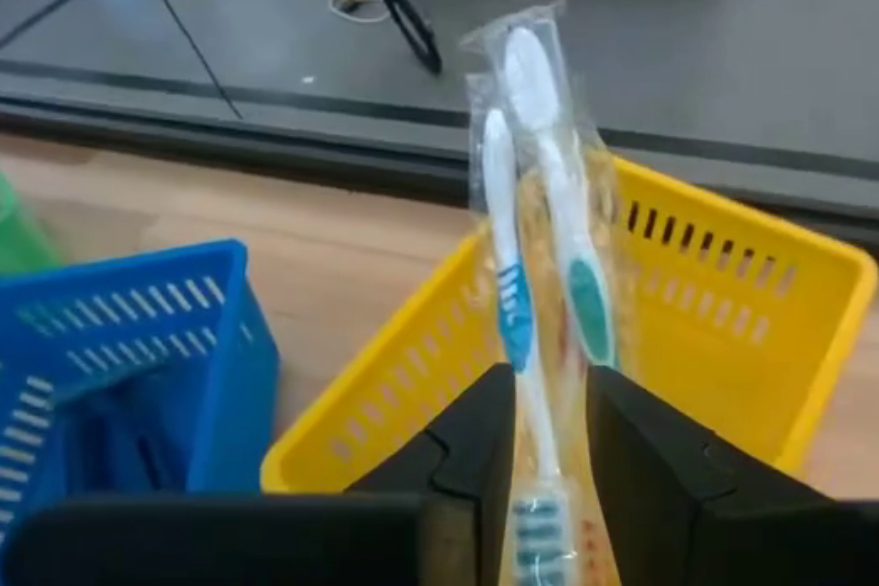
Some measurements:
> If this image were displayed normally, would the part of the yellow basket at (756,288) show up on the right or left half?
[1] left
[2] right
2
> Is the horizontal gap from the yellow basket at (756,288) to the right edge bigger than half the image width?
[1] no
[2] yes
1
